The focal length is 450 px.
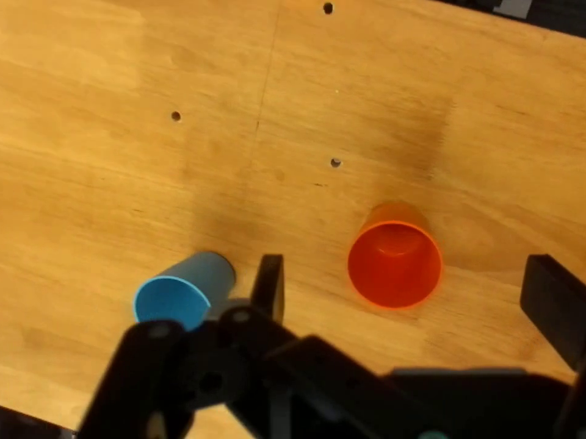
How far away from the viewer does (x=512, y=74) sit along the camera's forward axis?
0.360m

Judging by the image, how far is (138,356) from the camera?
9.9 cm

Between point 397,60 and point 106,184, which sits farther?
point 106,184

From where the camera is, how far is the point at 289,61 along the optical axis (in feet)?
1.316

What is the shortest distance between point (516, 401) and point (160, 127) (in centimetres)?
42.4

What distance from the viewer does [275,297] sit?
0.422 feet

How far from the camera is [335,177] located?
424 millimetres

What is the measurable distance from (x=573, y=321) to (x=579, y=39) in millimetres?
313

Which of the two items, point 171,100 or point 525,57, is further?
point 171,100

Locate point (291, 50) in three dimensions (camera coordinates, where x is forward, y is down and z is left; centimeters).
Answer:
(39.7, -15.0, 0.1)

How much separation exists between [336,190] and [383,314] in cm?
14.0

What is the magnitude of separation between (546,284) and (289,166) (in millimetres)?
313

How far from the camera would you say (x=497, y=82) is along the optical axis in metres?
0.365

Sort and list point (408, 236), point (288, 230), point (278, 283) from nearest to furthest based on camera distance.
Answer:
point (278, 283), point (408, 236), point (288, 230)

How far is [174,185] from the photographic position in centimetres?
46.7

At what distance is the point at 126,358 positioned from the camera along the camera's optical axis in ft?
0.324

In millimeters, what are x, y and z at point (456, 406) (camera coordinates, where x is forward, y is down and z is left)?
(83, 36, -31)

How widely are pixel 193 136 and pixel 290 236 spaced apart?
13.7cm

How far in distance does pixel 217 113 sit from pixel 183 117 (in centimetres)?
3.5

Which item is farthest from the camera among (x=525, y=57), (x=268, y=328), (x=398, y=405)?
(x=525, y=57)

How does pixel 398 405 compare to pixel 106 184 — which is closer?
pixel 398 405

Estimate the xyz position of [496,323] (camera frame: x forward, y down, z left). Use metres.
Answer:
(0.431, 0.104, -0.202)

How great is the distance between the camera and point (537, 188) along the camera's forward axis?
0.383 m
